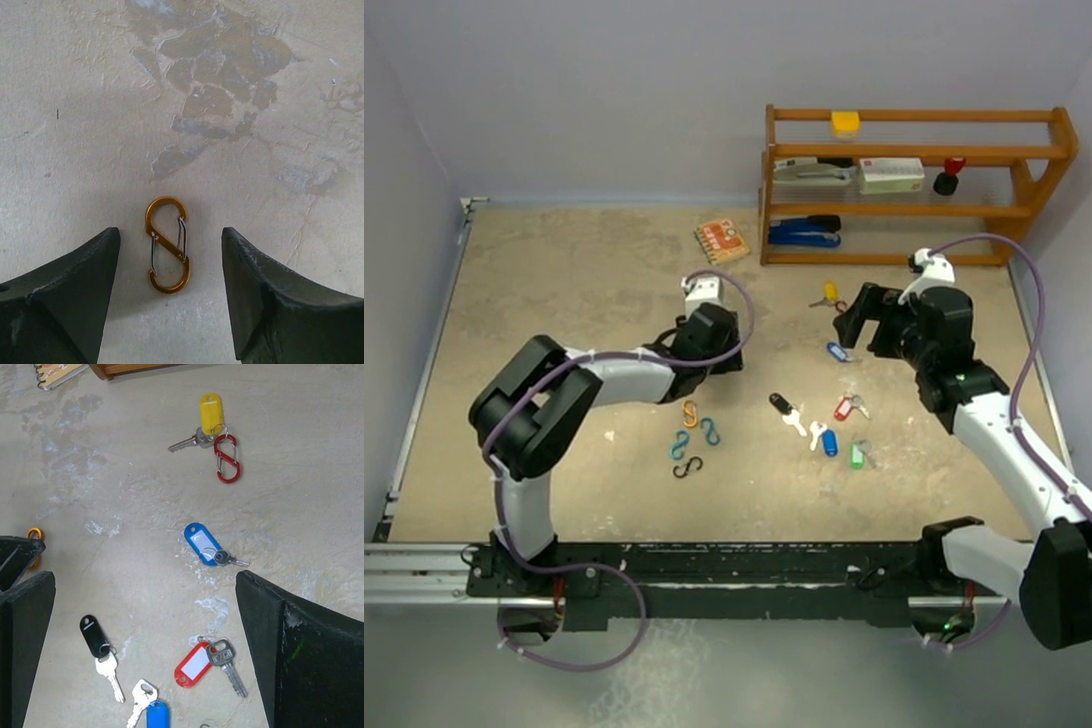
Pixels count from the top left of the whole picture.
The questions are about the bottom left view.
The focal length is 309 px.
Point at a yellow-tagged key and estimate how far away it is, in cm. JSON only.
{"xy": [210, 415], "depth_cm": 32.1}
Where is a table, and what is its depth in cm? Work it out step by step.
Position in the image: (125, 454)
Endpoints: (141, 373), (141, 677)
Apparent span = 677 - 373 = 304 px
Real span ~ 34.3 cm
Depth = focal length * real span / apparent span = 309 * 34.3 / 304 = 34.9 cm
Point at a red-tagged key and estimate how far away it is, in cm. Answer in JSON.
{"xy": [195, 664], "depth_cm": 28.5}
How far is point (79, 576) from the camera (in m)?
0.351
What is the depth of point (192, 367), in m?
0.342
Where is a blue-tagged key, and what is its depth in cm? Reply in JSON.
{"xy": [205, 544], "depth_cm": 30.0}
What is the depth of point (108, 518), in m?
0.350
